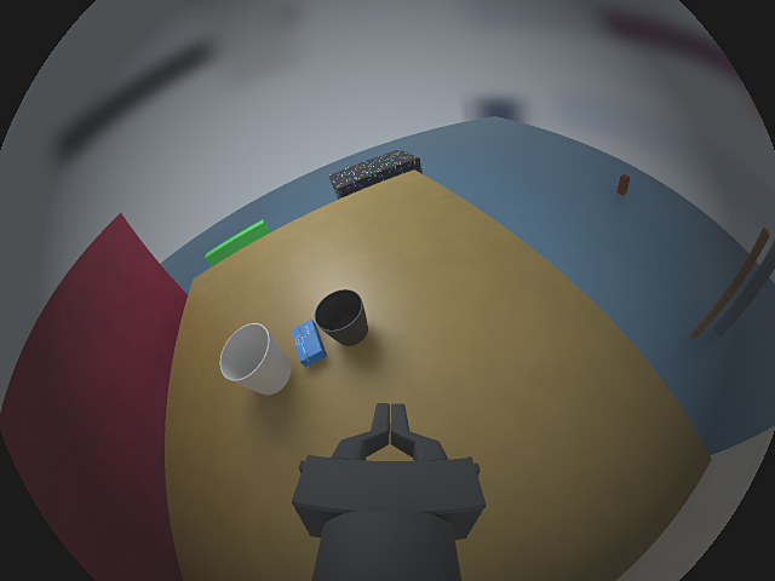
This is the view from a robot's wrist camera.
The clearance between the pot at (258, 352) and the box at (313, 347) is 2.3 centimetres.
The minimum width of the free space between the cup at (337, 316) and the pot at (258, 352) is 7.6 centimetres.
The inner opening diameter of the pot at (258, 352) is 10.2 centimetres.
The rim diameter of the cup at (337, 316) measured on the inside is 7.8 centimetres.
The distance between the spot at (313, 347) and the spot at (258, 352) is 12.1 centimetres.
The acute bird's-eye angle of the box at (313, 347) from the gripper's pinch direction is 63 degrees.
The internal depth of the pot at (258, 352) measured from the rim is 8.1 centimetres.
